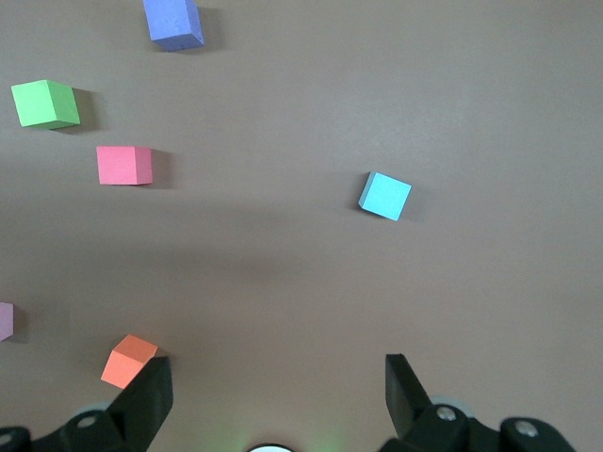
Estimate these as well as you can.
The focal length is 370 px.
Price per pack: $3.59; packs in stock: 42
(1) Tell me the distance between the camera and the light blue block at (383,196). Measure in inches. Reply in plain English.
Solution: Roughly 22.0 inches from the viewpoint.
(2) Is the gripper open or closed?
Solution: Open
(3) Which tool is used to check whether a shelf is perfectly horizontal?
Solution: A spirit level is used to check that a shelf is horizontal.
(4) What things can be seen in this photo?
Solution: Several coloured blocks on a plain greyish surface, two black gripper fingers, and part of a round, pale object at the bottom edge.
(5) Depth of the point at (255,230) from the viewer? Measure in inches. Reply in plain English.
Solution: The point at (255,230) sits about 25.0 inches away.
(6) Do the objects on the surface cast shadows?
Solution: Yes, they cast shadows on the surface.
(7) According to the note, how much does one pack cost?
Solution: $3.59
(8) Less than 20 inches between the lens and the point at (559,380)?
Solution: no
